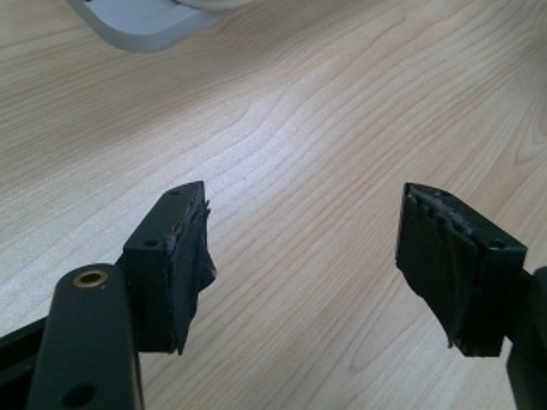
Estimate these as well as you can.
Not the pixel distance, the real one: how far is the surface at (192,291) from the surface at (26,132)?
Approximately 0.121 m.
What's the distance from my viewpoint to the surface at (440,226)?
0.086 m.
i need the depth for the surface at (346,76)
The depth is 0.230 m.
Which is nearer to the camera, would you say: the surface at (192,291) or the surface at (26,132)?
The surface at (192,291) is closer.
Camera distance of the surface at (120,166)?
It's 0.163 m away.
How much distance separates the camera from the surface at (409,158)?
Close to 0.222 m.
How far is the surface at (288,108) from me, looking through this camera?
Depth: 0.206 m.
